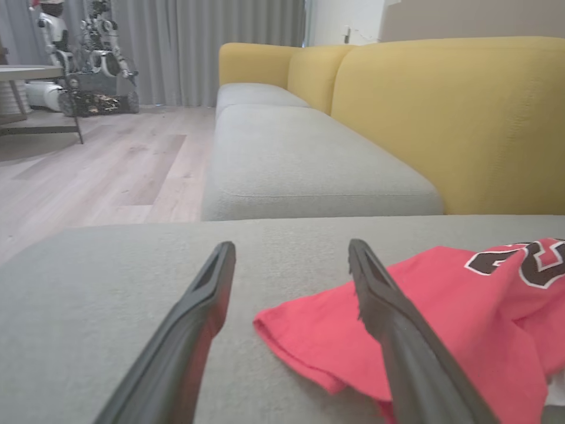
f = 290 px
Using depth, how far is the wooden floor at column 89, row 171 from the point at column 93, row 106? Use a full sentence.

The Euclidean distance from the wooden floor at column 89, row 171 to the point at column 93, row 106 measures 159cm.

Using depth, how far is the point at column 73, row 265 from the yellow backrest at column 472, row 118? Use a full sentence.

The Euclidean distance from the point at column 73, row 265 to the yellow backrest at column 472, row 118 measures 80cm.

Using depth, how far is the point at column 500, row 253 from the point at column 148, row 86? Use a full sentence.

The Euclidean distance from the point at column 500, row 253 to the point at column 148, row 86 measures 385cm.

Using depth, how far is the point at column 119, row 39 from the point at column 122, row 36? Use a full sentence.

The Euclidean distance from the point at column 119, row 39 to the point at column 122, row 36 measures 5cm.

